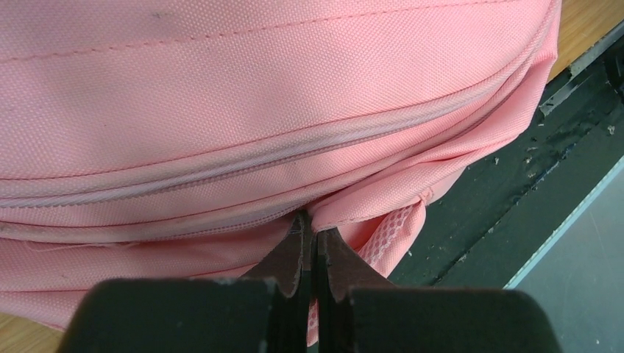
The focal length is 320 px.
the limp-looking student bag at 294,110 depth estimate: 103 mm
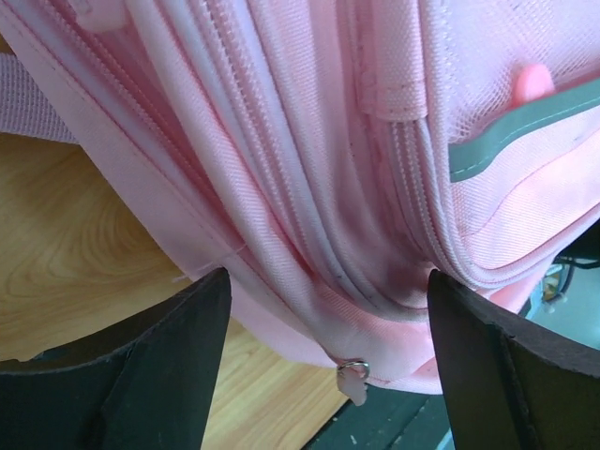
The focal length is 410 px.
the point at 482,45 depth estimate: 107 mm
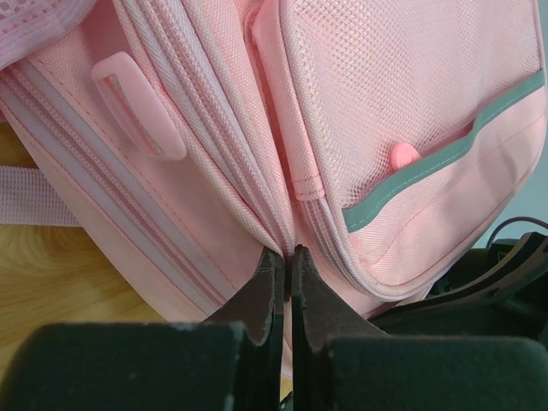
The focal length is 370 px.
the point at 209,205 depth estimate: 129 mm
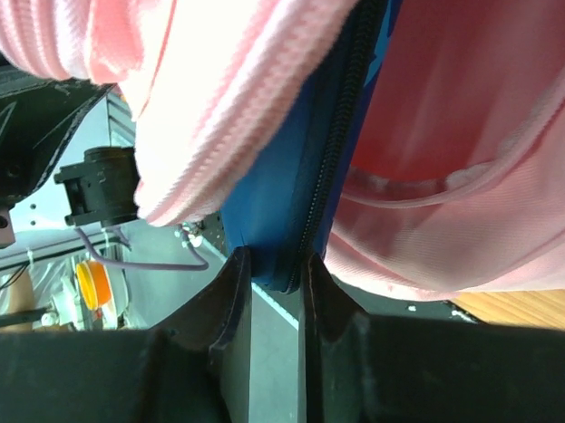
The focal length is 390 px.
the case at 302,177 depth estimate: 109 mm
